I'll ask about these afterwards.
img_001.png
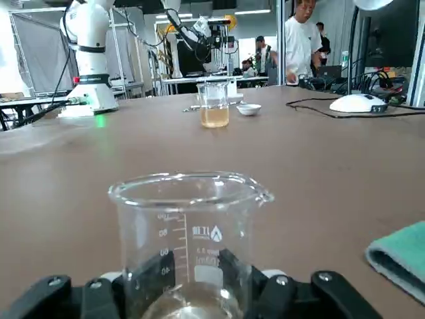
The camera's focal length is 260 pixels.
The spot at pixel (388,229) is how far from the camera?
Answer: 0.201 m.
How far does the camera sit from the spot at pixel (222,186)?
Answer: 0.165 m.
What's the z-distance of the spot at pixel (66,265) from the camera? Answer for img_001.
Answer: 0.189 m.
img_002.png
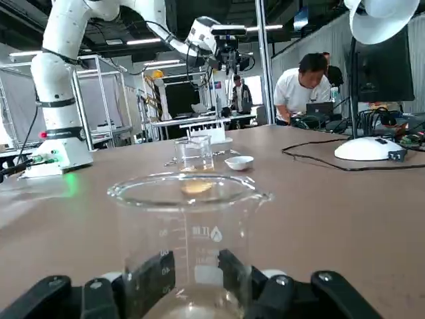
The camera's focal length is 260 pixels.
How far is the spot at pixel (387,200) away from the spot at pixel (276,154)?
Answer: 0.402 m.
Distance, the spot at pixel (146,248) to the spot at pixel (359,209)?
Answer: 0.307 m.
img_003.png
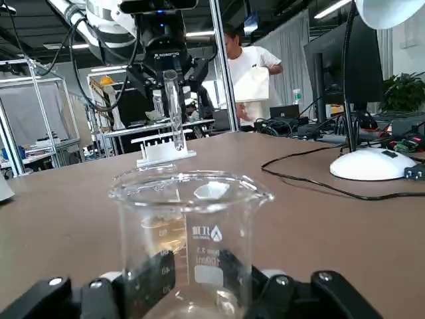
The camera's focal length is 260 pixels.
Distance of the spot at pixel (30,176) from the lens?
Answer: 1.146 m.
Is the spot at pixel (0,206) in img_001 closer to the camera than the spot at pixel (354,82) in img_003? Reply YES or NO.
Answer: YES.
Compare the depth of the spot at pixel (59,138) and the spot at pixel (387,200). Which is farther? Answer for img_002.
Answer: The spot at pixel (59,138).
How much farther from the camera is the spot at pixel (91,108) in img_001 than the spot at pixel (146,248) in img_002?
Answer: 0.894 m.
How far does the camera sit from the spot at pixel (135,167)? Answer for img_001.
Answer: 0.385 m.
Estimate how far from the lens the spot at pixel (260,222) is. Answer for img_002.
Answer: 0.331 m.
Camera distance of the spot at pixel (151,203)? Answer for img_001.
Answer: 0.113 m.
